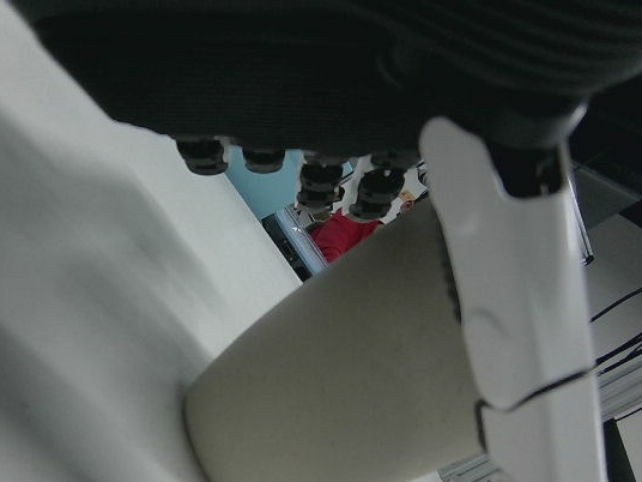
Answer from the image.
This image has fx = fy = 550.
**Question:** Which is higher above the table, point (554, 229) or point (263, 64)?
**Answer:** Of point (554, 229) and point (263, 64), point (554, 229) is higher.

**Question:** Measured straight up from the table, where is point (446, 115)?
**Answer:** Measured up from the table, point (446, 115) is at 4 inches.

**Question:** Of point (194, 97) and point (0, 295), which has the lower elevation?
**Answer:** Of point (194, 97) and point (0, 295), point (0, 295) is lower.

